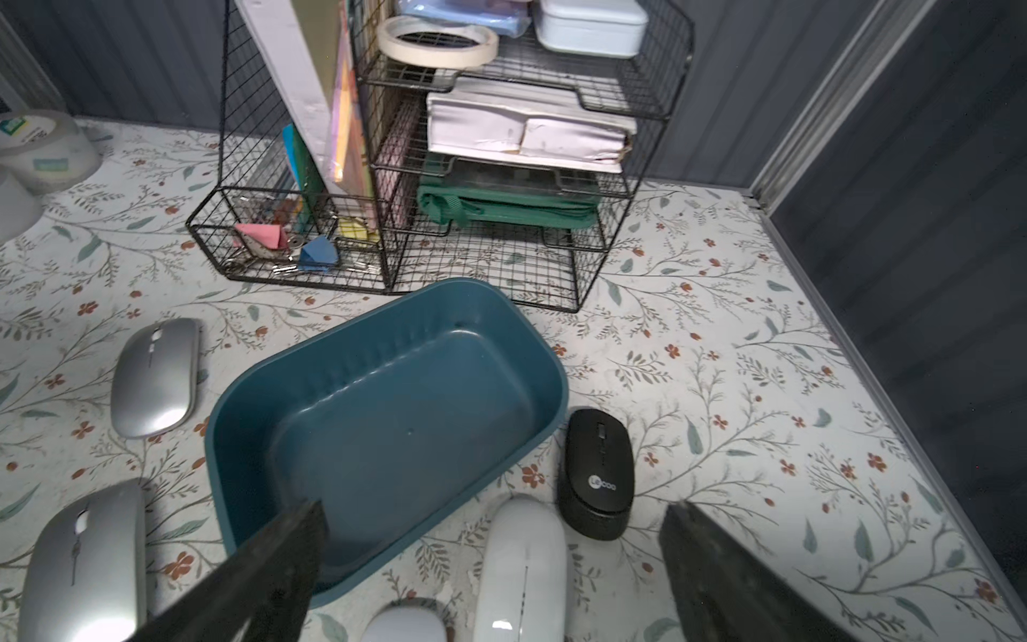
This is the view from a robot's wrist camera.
Operator: How broad is the black mouse? Roughly is fine. Tell me briefly.
Robot: Around 6 cm, I'd say.
Operator: how far the black mouse seen at (597, 472) from the dark teal storage box seen at (388, 422)
Roughly is fine. Tell me briefly.
Robot: ~18 cm
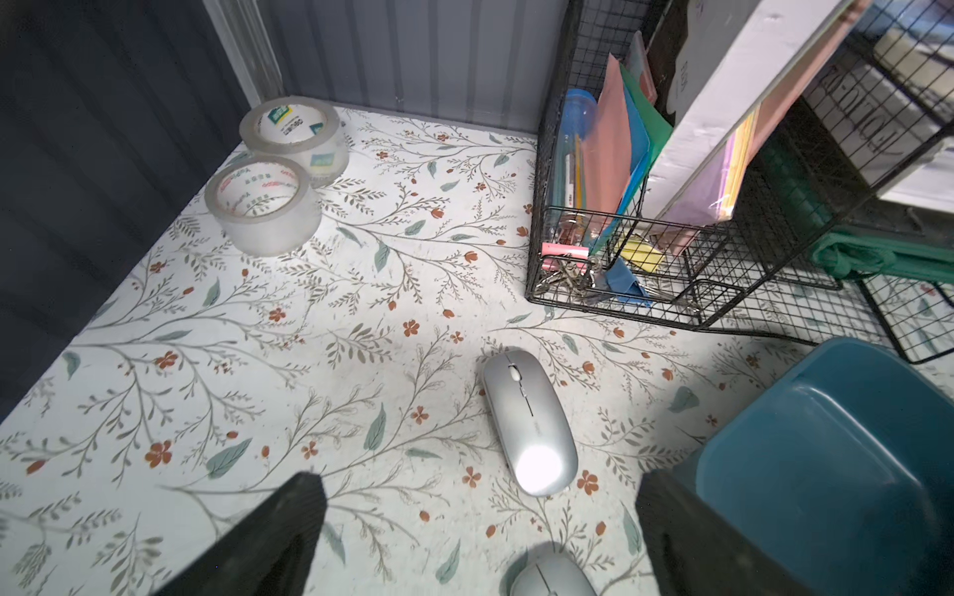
Operator: How broad is the silver mouse? Roughly is fine. Tell me briefly.
Robot: Around 6 cm, I'd say.
